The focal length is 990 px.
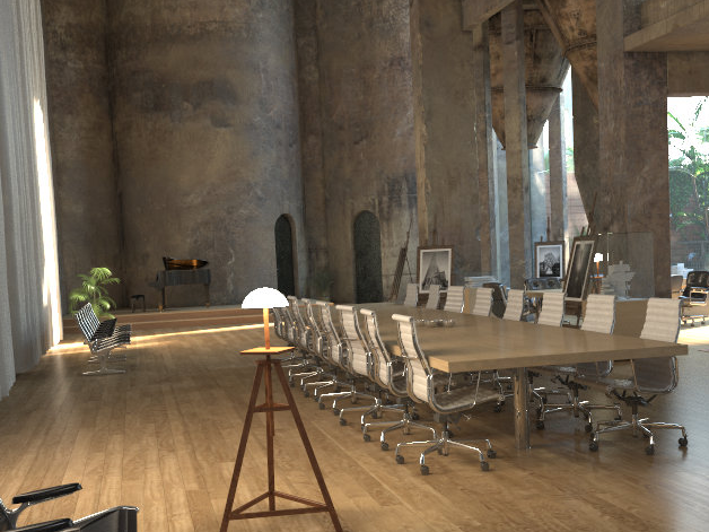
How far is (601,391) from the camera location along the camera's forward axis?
31.5 feet

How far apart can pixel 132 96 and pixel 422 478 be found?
21.1 meters

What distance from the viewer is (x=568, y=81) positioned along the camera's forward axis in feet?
181

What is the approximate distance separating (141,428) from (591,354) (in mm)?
4269

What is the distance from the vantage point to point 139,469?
6.91m

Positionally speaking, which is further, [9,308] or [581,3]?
[581,3]

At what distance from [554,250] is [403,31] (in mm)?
7447

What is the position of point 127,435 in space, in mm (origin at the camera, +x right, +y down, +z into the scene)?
(-1937, 1441, 8346)

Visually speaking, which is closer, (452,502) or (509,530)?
(509,530)

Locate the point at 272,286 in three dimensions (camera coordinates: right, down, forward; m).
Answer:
(-2.13, 0.54, 25.80)

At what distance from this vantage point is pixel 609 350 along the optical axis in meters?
6.21

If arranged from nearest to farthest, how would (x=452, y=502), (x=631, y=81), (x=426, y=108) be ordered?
(x=452, y=502) < (x=631, y=81) < (x=426, y=108)

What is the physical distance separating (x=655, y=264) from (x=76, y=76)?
16.8m

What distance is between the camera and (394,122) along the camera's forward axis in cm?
2634

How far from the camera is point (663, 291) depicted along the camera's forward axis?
515 inches

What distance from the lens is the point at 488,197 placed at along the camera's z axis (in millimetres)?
20907

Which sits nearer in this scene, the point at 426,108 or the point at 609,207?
the point at 609,207

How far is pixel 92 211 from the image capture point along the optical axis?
2523cm

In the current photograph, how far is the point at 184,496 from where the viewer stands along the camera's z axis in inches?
237

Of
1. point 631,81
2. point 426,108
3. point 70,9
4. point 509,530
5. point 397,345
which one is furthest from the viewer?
point 70,9

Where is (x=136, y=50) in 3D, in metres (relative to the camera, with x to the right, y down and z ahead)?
(-5.52, -5.42, 25.46)

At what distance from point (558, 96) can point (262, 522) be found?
20370 millimetres

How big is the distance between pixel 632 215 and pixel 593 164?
24.8 ft
